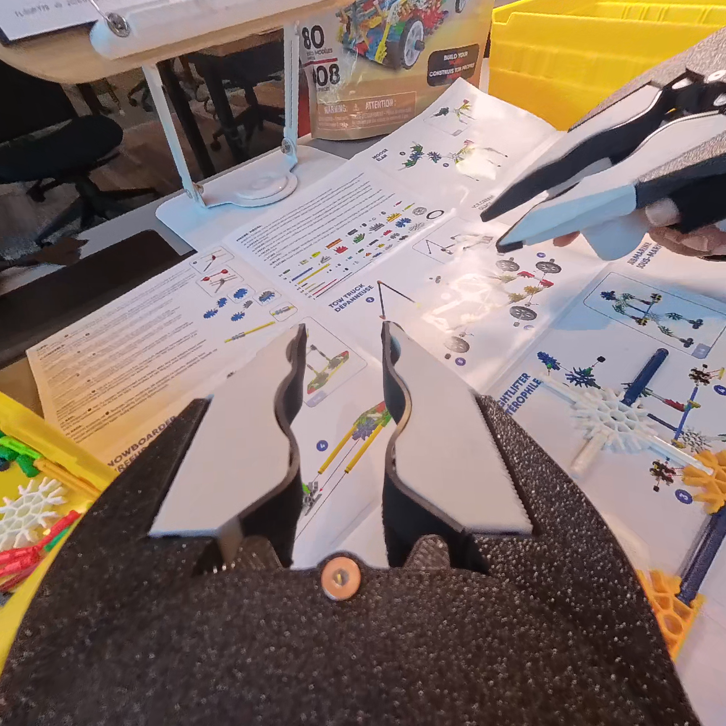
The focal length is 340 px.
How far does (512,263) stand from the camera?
28.3 centimetres

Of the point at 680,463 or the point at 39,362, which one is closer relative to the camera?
the point at 680,463

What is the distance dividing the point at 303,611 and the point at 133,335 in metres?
0.286

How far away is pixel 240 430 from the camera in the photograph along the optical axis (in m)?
0.083

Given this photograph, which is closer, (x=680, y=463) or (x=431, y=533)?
(x=431, y=533)

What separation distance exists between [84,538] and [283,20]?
0.395 metres

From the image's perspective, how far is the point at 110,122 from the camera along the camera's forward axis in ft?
4.802

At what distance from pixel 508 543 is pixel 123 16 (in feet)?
1.130

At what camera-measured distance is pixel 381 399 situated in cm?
21.5

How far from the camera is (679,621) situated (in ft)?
0.448

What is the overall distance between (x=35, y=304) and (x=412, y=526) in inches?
16.00

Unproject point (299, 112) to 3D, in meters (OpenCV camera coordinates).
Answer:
(-0.185, -0.731, 0.985)

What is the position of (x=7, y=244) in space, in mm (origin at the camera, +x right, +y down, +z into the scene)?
(-1958, -652, 1800)

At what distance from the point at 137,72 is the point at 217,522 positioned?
4.875 meters

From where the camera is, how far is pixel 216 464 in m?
0.074

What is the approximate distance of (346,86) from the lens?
433mm

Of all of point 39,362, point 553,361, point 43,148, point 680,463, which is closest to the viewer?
point 680,463

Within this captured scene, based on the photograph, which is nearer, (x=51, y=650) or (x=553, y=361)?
(x=51, y=650)

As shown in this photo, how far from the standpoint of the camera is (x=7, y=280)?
0.338 meters

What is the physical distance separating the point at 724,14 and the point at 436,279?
1.596ft

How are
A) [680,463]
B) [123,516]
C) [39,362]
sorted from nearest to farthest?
[123,516] → [680,463] → [39,362]

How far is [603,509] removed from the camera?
16.7cm

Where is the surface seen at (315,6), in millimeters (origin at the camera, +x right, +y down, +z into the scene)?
(-42, -313, 297)
